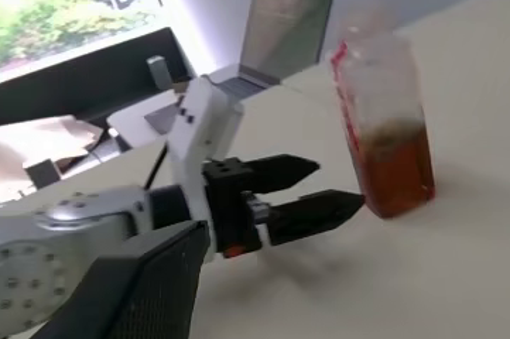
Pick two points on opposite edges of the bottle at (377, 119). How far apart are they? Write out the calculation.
Real span ≈ 6.1 cm
Opposite edges: (343, 126), (423, 110)
Span in the image = √((423 - 343)² + (126 - 110)²) = 82 px
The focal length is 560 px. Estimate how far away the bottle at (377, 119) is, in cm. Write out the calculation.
Depth = focal length × real span / span in the image = 560 × 6.1 / 82 = 41.7 cm
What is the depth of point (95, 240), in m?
0.328
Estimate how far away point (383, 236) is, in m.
0.425
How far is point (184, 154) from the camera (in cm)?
33.8
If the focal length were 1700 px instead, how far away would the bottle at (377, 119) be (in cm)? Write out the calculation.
Depth = focal length × real span / span in the image = 1700 × 6.1 / 82 = 126.5 cm
